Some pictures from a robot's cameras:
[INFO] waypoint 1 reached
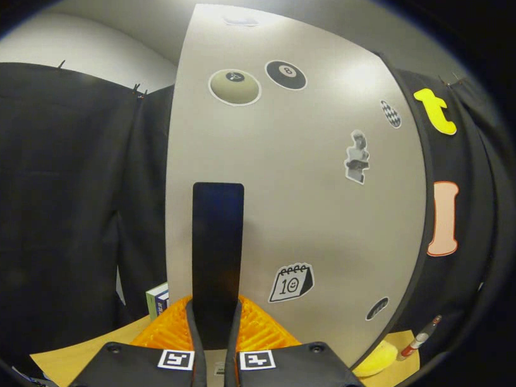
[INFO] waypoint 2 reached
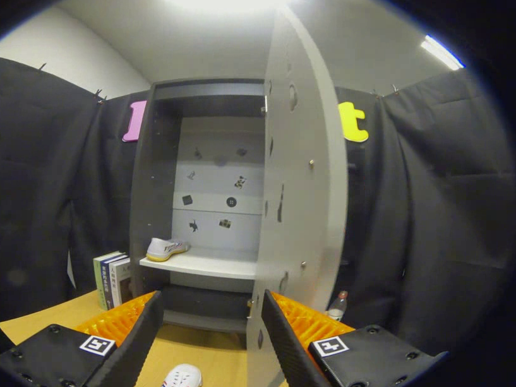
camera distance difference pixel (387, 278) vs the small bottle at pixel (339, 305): 171 mm.
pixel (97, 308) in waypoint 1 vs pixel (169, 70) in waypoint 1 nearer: Pixel (97, 308) in waypoint 1.
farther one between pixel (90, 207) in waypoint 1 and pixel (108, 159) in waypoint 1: Pixel (108, 159) in waypoint 1.
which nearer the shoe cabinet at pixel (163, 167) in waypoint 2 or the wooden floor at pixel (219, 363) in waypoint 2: The wooden floor.
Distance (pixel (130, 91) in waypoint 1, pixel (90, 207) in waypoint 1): 888 mm.
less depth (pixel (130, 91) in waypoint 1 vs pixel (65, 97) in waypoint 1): Pixel (65, 97) in waypoint 1.
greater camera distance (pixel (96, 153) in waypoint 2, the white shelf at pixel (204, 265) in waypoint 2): Pixel (96, 153) in waypoint 2.
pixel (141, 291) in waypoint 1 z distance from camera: 780 mm.
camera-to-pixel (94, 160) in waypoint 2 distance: 891 mm.
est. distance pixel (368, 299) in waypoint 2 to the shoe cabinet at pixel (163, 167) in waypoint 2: 1126 mm.
